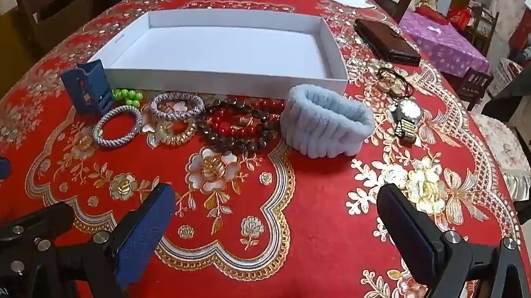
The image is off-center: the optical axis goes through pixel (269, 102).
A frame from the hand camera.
Prompt: Express the location of the watch relative to the camera as a 3D vector in cm, with the axes being x right, y down, z forward.
Response: 15.5, 0.0, 24.8

Prompt: Give three numbers, x, y, z, in cm: the position of the pale blue wristband relative to the camera, with axes x right, y down, z forward.
Response: 4.3, 0.6, 18.5

